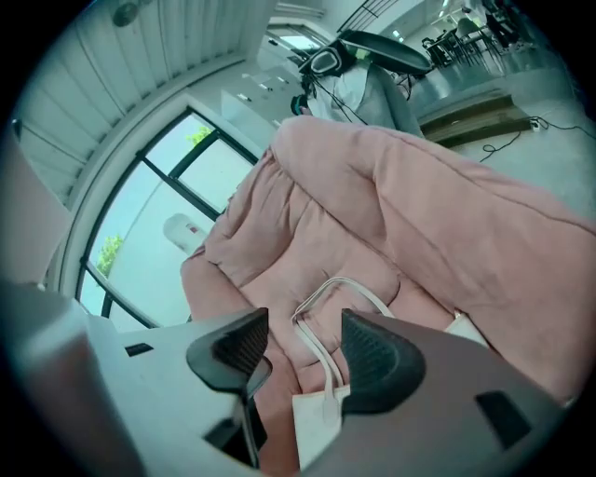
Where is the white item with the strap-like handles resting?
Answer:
It is on the pink cushioned seat.
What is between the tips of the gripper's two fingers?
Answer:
A pale strap or handle
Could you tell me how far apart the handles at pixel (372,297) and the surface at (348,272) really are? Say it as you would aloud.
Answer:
seventy-nine millimetres
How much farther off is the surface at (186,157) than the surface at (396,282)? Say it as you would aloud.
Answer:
one thousand eighty-seven millimetres
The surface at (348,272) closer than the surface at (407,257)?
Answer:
nope
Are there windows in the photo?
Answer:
Yes, with dark frames
